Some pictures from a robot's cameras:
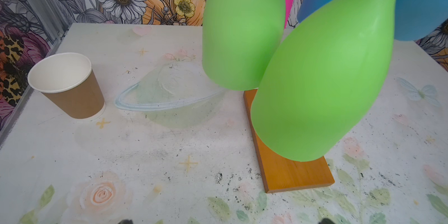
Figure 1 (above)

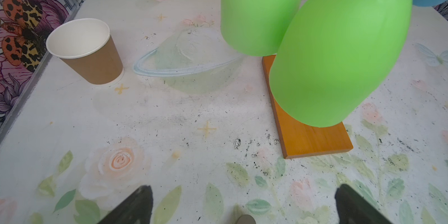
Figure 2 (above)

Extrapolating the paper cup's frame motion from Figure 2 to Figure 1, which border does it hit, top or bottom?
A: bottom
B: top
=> A
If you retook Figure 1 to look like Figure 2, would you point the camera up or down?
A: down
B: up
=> A
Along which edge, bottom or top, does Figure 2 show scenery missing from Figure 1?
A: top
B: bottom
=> B
